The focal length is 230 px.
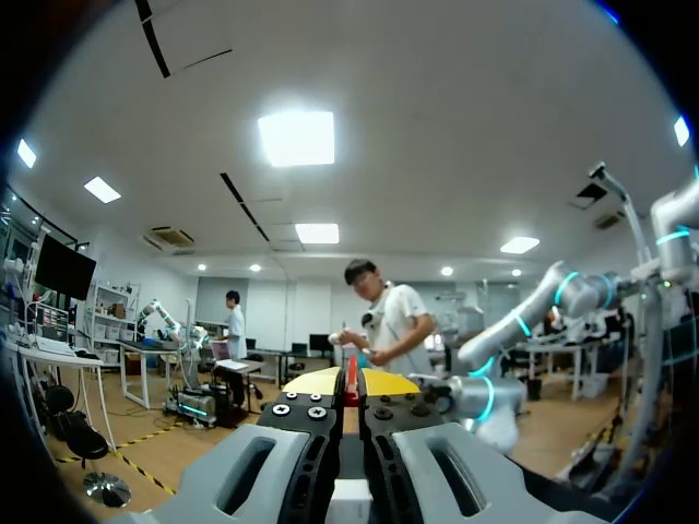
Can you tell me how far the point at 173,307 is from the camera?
4.314 meters

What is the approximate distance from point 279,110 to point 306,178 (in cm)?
88.6

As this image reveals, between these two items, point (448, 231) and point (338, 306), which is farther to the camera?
point (338, 306)

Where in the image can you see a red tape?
[352, 377]

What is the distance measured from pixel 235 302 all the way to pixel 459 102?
3.333 m

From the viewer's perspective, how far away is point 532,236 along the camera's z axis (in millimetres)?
3335

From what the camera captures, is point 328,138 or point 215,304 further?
point 215,304

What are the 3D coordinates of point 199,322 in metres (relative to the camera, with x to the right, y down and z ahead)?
(-4.217, 1.426, 5.145)

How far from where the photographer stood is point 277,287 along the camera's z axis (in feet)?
18.068

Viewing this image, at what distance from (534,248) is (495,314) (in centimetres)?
201.4

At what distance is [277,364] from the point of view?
4602mm

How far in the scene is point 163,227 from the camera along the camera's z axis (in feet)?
9.150

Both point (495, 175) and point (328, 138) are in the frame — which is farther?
point (495, 175)

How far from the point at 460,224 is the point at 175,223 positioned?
4.339 meters

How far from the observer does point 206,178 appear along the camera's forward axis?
1.953 metres

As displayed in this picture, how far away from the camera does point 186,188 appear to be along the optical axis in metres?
2.033

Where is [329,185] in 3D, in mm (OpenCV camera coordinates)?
(-270, -900, 2324)

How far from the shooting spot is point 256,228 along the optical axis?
3171 millimetres
